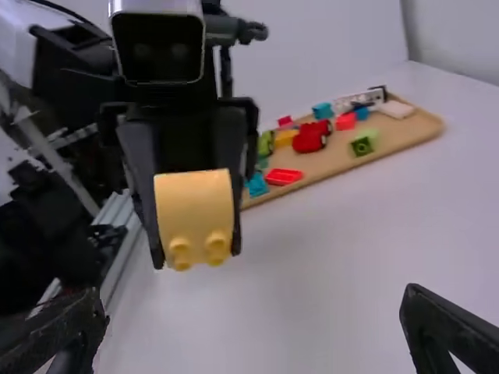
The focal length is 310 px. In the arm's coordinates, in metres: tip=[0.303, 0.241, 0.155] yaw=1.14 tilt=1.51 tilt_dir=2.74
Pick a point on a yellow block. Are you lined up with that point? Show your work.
Yellow block: at (193, 204)
Going straight down, the gripper lands: below the picture
Offset right in the picture ≈ -0.017 m
Offset up in the picture ≈ 0.037 m
Picture right, in the arm's axes = (cos(yaw), sin(yaw)) = (cos(1.14), sin(1.14)) = (0.418, 0.909)
Picture up, in the arm's axes = (-sin(yaw), cos(yaw)) = (-0.909, 0.418)
Move = offset right * picture right + offset up * picture up = -0.017 * (0.418, 0.909) + 0.037 * (-0.909, 0.418) = (-0.041, 0.000) m
Goal = tip + move = (0.303, 0.241) + (-0.041, 0.000) = (0.262, 0.241) m
Length of the move = sqrt((-0.041)^2 + 0.000^2) = 0.041 m
Lined up (within 0.02 m)? 0.041 >= 0.02, so no
